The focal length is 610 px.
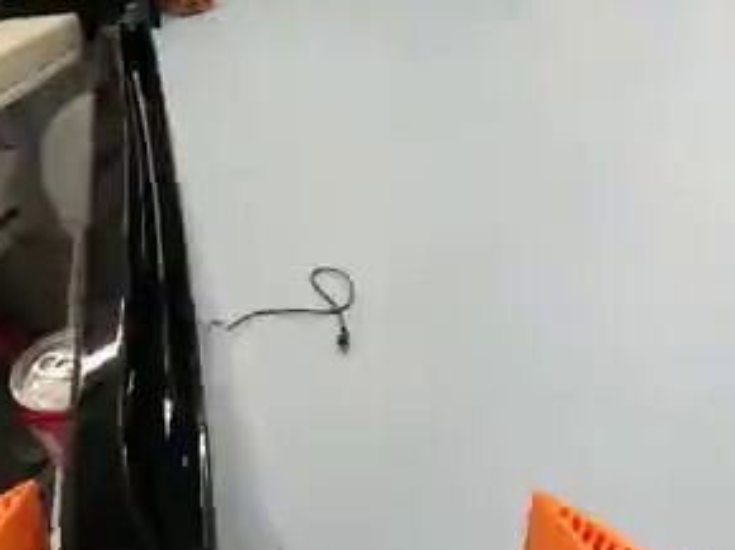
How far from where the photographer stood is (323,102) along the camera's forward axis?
2303 mm

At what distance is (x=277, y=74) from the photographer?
8.272ft

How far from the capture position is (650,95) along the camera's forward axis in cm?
223.9

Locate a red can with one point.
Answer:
[46, 378]

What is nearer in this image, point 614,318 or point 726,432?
point 726,432

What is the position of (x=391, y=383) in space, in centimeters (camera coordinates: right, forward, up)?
(4.8, 122.8, -22.6)

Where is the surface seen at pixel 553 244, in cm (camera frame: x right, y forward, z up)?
(45.7, 160.4, 6.4)

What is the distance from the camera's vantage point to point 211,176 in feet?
6.29

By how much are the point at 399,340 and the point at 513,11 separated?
2.10 metres

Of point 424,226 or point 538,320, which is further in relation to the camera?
point 424,226

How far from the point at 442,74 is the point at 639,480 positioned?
1768 millimetres

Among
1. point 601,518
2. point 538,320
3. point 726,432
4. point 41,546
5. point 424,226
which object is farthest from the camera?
point 424,226

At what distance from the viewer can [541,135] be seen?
204.3 centimetres

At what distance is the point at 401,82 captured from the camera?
94.76 inches

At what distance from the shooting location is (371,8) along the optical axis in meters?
3.06

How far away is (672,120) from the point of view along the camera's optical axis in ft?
6.87

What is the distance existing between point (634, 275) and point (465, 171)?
597mm

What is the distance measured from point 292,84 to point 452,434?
5.634ft
